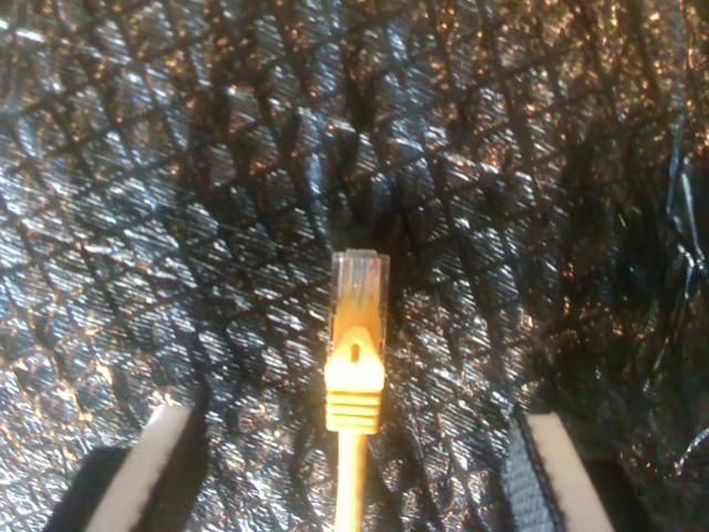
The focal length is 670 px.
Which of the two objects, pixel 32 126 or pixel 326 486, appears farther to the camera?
pixel 326 486

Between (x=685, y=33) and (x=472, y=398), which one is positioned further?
(x=472, y=398)

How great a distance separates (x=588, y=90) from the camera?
0.421ft

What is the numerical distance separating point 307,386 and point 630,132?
0.276 ft

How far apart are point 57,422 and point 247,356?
0.146ft

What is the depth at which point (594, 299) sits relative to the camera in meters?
0.144

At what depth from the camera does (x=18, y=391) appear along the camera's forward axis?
0.478 feet

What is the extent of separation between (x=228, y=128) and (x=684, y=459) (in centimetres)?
12.8

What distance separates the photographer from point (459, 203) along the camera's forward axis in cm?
13.5

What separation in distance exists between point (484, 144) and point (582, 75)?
0.022m

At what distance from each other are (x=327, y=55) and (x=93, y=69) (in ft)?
0.139

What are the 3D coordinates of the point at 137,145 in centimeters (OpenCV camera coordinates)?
(-4.2, -2.2, 12.8)

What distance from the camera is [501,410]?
0.152 meters

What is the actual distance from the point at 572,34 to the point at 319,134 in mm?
50

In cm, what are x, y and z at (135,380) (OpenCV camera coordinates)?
(-4.9, 2.5, 14.6)

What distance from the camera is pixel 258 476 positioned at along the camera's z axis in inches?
6.11

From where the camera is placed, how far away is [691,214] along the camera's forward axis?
138 mm

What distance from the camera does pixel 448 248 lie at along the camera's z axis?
13.8cm

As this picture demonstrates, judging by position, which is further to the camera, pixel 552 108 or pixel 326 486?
pixel 326 486

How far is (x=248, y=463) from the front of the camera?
15.4 cm

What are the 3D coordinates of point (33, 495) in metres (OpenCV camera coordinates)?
(-0.075, 0.053, 0.154)
